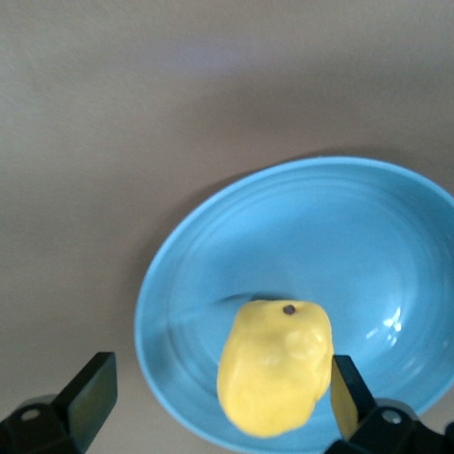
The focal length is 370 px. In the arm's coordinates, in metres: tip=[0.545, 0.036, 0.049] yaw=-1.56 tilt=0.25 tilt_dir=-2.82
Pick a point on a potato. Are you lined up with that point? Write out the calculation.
Potato: at (276, 364)
Going straight down, the gripper lands at: (224, 300)
Gap right in the picture ≈ 0.023 m
Gap up in the picture ≈ -0.009 m
Picture right, in the arm's axes = (cos(yaw), sin(yaw)) = (cos(-1.56), sin(-1.56)) = (0.011, -1.000)
Picture up, in the arm's axes = (-sin(yaw), cos(yaw)) = (1.000, 0.011)
Move = gap right × picture right + gap up × picture up = 0.023 × (0.011, -1.000) + (-0.009) × (1.000, 0.011) = (-0.009, -0.023) m
New position = tip + move = (0.545, 0.036) + (-0.009, -0.023) = (0.536, 0.013) m
Length of the move = √((-0.009)² + (-0.023)²) = 0.025 m
Lined up (within 0.02 m)? 0.025 ≥ 0.02, so no
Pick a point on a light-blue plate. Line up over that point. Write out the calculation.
Light-blue plate: at (400, 246)
Going straight down, the gripper lands at: (224, 300)
Gap right in the picture ≈ 0.101 m
Gap up in the picture ≈ 0.030 m
Picture right, in the arm's axes = (cos(yaw), sin(yaw)) = (cos(-1.56), sin(-1.56)) = (0.011, -1.000)
Picture up, in the arm's axes = (-sin(yaw), cos(yaw)) = (1.000, 0.011)
Move = gap right × picture right + gap up × picture up = 0.101 × (0.011, -1.000) + 0.030 × (1.000, 0.011) = (0.031, -0.101) m
New position = tip + move = (0.545, 0.036) + (0.031, -0.101) = (0.576, -0.065) m
Length of the move = √(0.031² + (-0.101)²) = 0.106 m
Lined up before moving (within 0.02 m)? 0.106 ≥ 0.02, so no
